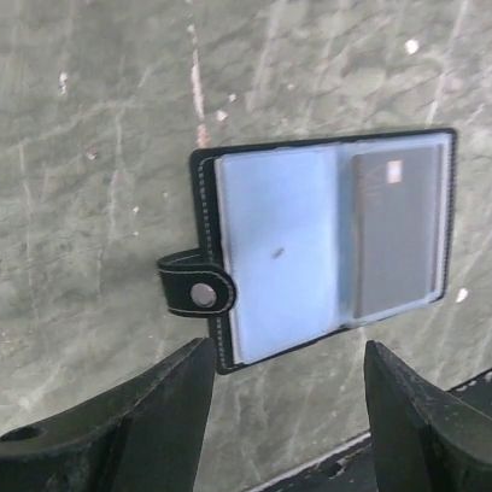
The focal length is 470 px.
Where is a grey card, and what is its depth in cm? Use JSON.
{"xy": [398, 187], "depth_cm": 24.1}
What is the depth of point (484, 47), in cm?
26.7
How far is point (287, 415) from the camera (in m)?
0.26
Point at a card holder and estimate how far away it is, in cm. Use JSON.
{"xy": [326, 232], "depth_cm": 23.1}
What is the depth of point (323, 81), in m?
0.22
